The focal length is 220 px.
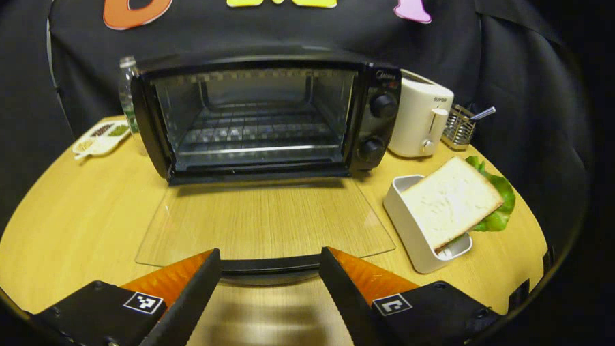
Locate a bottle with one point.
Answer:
(127,91)

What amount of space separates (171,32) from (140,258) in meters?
0.616

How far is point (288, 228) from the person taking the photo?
9.44 inches

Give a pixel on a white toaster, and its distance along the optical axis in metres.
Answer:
(420, 115), 0.310 metres

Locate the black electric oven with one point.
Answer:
[258,115]

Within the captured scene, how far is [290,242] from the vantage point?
0.742ft

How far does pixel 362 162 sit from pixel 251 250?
0.195 m

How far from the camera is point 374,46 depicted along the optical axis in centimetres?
54.1

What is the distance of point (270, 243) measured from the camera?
0.222 m

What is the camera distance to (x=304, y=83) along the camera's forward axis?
413 millimetres

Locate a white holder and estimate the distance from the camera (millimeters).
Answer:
[412,232], 210 millimeters

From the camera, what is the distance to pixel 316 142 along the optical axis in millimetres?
306

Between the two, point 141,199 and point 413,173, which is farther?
point 413,173

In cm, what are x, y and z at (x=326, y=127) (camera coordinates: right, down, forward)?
(3.2, -7.9, 33.2)

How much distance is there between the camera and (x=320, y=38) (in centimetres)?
50.4

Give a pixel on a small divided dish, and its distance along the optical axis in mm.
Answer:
[99,139], 304 mm

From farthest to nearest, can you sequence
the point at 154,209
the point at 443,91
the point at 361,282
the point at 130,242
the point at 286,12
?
the point at 286,12 > the point at 443,91 > the point at 154,209 > the point at 130,242 > the point at 361,282

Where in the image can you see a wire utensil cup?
[458,125]

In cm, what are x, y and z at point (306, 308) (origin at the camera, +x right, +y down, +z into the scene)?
(0.5, 14.4, 16.7)

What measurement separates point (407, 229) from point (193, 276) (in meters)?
0.213

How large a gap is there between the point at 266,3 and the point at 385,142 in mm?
524

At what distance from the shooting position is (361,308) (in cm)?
7.8

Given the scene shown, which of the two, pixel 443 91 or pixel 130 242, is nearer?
pixel 130 242
